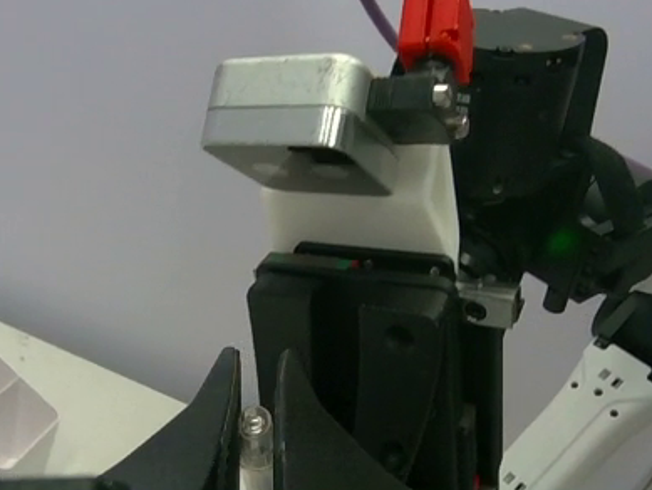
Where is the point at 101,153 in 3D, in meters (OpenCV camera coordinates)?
(-0.263, -0.106, 0.759)

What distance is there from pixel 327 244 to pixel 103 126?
2.071ft

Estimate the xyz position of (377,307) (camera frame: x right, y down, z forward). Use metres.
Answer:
(0.013, 0.016, 0.169)

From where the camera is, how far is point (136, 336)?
813 mm

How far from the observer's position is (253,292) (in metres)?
0.185

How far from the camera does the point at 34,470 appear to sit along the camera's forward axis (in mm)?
549

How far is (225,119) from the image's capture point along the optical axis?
0.157 meters

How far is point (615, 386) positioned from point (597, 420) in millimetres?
28

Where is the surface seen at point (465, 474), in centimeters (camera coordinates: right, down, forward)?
(4.2, 7.0, 19.7)

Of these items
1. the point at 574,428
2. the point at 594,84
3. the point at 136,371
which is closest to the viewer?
the point at 594,84

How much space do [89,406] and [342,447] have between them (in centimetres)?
68.1

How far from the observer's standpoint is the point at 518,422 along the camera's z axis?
2.512ft

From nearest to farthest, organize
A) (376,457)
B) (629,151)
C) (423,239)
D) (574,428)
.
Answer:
1. (376,457)
2. (423,239)
3. (574,428)
4. (629,151)

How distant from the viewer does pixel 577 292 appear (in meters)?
0.276

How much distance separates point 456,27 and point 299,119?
0.043m

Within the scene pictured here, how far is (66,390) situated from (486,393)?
0.632m

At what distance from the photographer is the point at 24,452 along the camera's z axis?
51.4cm

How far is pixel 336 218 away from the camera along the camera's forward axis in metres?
0.183

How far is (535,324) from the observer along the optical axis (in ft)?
2.402

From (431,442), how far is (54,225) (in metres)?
0.716

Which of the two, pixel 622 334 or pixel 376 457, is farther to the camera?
pixel 622 334

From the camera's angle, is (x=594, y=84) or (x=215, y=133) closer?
(x=215, y=133)

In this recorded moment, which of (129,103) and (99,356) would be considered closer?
(129,103)
